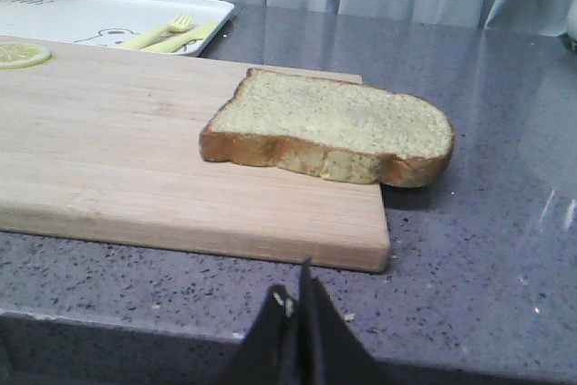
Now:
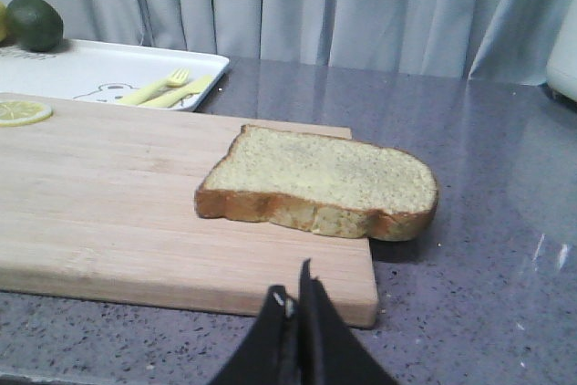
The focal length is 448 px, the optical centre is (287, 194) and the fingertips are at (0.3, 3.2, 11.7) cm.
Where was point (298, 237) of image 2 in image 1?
[307, 182]
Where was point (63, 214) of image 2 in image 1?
[63, 155]
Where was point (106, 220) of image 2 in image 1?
[107, 162]
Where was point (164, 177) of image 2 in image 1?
[167, 121]
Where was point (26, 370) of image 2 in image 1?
[29, 308]
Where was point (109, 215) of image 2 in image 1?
[111, 157]
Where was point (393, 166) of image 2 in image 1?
[407, 112]
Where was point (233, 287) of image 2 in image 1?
[240, 230]
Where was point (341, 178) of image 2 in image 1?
[352, 122]
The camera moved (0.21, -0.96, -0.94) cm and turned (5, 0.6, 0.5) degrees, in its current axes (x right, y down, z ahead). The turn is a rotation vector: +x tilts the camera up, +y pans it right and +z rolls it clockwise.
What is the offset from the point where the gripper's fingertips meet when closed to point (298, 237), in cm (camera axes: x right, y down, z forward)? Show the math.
In image 1: (307, 182)
Lens distortion: small
With the camera's turn undone = (307, 182) rotated by (-5, -0.6, -0.5) degrees = (302, 221)
Shift in y = 221 − 237 = -16 px
Pixels from centre = 221 − 194 = 27 px
Depth = (focal length × move down − pixels from centre × move ahead) ÷ shift = (448 × (-0.96) − 27 × (-0.94)) ÷ (-16) = (-430.08 − (-25.38)) ÷ (-16) = -404.7 ÷ (-16) = 25.3 cm
Right of the camera = (x − centre x) × depth ÷ focal length = (298 − 287) × 25.3 ÷ 448 = 0.6 cm
Down from the camera = (y − centre y) × depth ÷ focal length = (237 − 194) × 25.3 ÷ 448 = 2.4 cm
From the fingertips = (right, down, depth) − fingertips = (0.6, 2.4, 25.3) − (0.3, 3.2, 11.7) = (0.3, -0.8, 13.6) cm
Between the fingers? no
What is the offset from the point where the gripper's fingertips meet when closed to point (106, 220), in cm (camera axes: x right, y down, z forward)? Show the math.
In image 1: (107, 162)
Lens distortion: small
With the camera's turn undone = (107, 162) rotated by (-5, -0.6, -0.5) degrees = (102, 203)
Shift in y = 203 − 220 = -17 px
Pixels from centre = 203 − 194 = 9 px
Depth = (focal length × move down − pixels from centre × move ahead) ÷ shift = (448 × (-0.96) − 9 × (-0.94)) ÷ (-17) = (-430.08 − (-8.46)) ÷ (-17) = -421.62 ÷ (-17) = 24.8 cm
Right of the camera = (x − centre x) × depth ÷ focal length = (106 − 287) × 24.8 ÷ 448 = -10.0 cm
Down from the camera = (y − centre y) × depth ÷ focal length = (220 − 194) × 24.8 ÷ 448 = 1.4 cm
From the fingertips = (right, down, depth) − fingertips = (-10.0, 1.4, 24.8) − (0.3, 3.2, 11.7) = (-10.3, -1.8, 13.1) cm
Between the fingers? no
